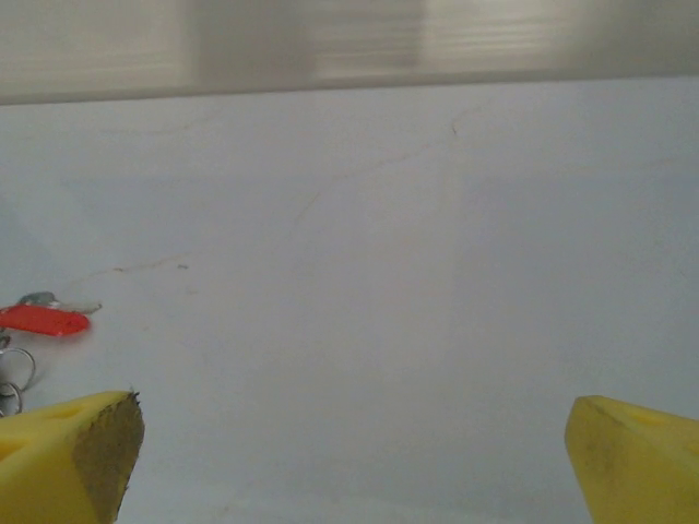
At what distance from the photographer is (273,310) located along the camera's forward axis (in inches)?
8.83

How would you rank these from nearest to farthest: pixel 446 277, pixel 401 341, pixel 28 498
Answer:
pixel 28 498
pixel 401 341
pixel 446 277

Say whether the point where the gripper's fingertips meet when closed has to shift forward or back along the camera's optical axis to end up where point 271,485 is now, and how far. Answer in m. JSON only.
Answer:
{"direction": "forward", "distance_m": 0.072}

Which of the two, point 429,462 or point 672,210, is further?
point 672,210

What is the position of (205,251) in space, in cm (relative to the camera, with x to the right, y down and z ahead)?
(-8.6, -0.6, 26.2)

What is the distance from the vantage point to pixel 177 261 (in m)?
0.26

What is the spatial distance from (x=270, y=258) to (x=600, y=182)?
20.8 centimetres

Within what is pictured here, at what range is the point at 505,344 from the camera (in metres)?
0.20

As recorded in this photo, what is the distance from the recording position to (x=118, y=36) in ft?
1.38

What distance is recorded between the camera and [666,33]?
13.75 inches

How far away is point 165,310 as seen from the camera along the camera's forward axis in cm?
23.3

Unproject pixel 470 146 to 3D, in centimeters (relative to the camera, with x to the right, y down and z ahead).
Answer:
(8.8, -8.2, 30.6)

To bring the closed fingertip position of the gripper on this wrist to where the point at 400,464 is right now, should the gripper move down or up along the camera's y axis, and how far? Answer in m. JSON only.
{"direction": "down", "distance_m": 0.045}

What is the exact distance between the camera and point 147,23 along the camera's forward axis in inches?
15.99

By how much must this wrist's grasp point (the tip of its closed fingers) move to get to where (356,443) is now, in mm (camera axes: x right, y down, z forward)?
(2, 40, 79)

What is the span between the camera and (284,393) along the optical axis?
192mm

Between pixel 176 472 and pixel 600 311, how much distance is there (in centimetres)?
20.1

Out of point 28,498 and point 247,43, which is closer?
point 28,498

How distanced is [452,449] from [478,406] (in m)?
0.02

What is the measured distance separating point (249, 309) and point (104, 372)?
0.250 ft

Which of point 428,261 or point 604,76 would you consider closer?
point 428,261

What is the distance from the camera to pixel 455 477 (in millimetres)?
160

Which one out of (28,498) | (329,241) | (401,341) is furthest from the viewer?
(329,241)

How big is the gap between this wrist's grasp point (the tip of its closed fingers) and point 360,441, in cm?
8.8

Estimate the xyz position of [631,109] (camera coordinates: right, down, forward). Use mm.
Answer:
(211, -113, 315)

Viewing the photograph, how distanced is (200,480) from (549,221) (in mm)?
221

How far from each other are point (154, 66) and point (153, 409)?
37.7 cm
